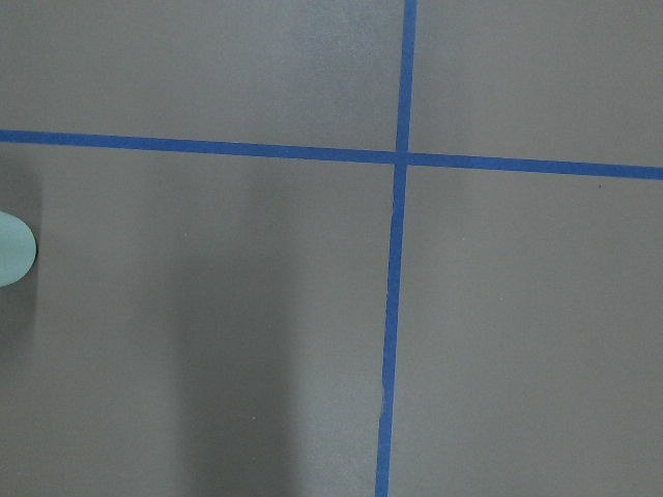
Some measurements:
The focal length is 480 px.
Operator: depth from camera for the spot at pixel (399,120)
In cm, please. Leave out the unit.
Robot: 38.9
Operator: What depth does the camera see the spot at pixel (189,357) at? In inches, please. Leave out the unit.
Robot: 15.1
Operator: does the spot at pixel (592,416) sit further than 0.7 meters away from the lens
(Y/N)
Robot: N
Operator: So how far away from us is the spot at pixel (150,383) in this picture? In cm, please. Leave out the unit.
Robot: 38.2
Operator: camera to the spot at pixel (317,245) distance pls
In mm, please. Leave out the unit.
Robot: 386
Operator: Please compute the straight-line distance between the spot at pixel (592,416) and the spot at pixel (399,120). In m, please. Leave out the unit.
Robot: 0.283
